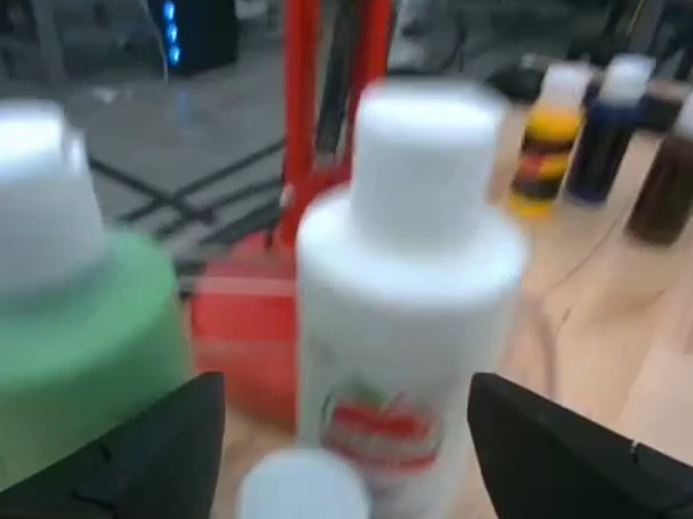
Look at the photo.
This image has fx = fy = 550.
Question: If the white bottle at pixel [416, 279] and the small white-capped purple bottle at pixel [298, 513] traded places, would the white bottle at pixel [416, 279] then be on the left or right of the small white-capped purple bottle at pixel [298, 513] in the photo?
Answer: left

Question: A card covers exactly one half of the image, right or left. Which half must it be if the green bottle at pixel [37, 311] is showing?
Answer: right

Question: If the white bottle at pixel [416, 279] were shoved straight toward the green bottle at pixel [37, 311], which way would it slide in the camera's view, right or left?
Answer: left

